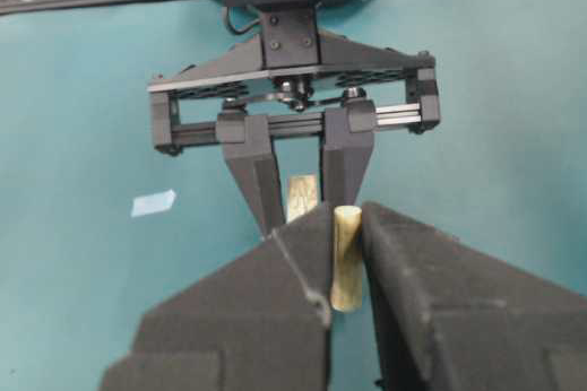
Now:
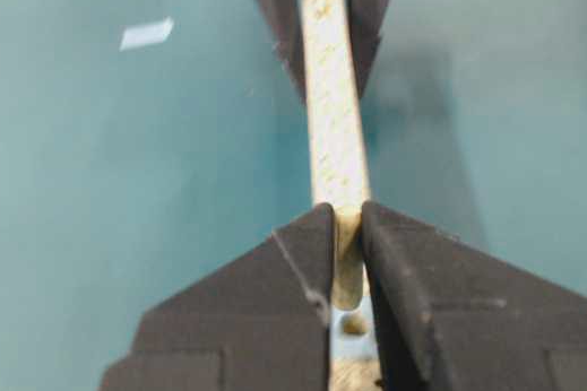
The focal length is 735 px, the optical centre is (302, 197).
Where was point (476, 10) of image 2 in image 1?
[429, 194]
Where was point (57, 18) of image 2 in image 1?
[76, 185]
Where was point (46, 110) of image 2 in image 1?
[69, 278]
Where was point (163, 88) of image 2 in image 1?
[168, 261]
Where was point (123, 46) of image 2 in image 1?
[133, 215]
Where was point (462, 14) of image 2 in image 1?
[417, 197]
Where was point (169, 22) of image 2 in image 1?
[172, 193]
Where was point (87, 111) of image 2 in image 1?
[104, 281]
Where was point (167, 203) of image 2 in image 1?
hidden
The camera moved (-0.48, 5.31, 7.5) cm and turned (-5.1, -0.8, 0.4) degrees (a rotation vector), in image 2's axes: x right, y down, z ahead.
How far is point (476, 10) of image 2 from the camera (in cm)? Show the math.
Match in image 1: (429, 194)
Lens distortion: small
With the camera's turn undone = (429, 194) rotated by (5.1, 0.8, -0.4) degrees = (440, 127)
Parallax in y = 127 − 10 = 117 px
Pixels from centre = 127 − 197 = -70 px
Depth = (focal length × move down − pixels from centre × move ahead) ÷ parallax = (735 × 5.31 − (-70) × 7.5) ÷ 117 = (3902.85 − (-525)) ÷ 117 = 4427.85 ÷ 117 = 37.8 cm
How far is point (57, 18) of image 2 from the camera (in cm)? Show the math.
Match in image 1: (76, 185)
Lens distortion: small
With the camera's turn undone = (76, 185) rotated by (5.1, 0.8, -0.4) degrees = (86, 121)
Parallax in y = 121 − 18 = 103 px
Pixels from centre = 121 − 197 = -76 px
Depth = (focal length × move down − pixels from centre × move ahead) ÷ parallax = (735 × 5.31 − (-76) × 7.5) ÷ 103 = (3902.85 − (-570)) ÷ 103 = 4472.85 ÷ 103 = 43.4 cm
